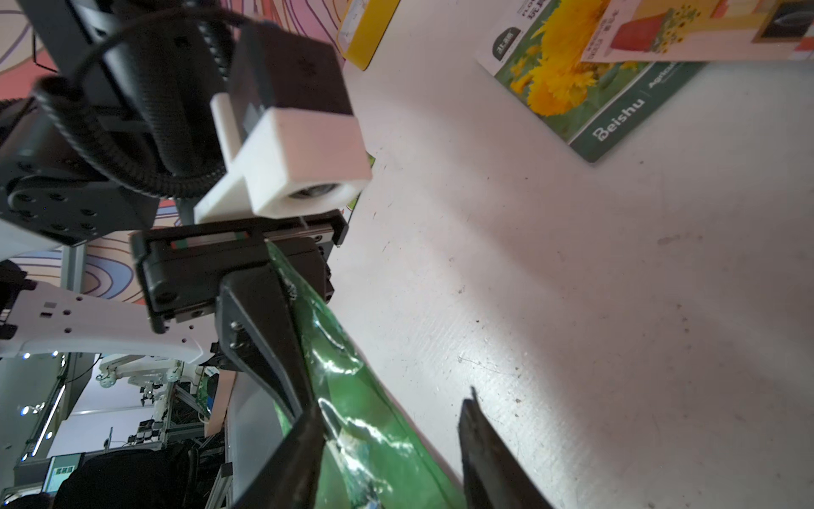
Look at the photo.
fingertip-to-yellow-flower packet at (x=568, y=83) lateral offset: Right 13.2 centimetres
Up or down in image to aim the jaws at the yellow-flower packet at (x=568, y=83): Up
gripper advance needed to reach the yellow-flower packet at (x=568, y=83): 18.7 centimetres
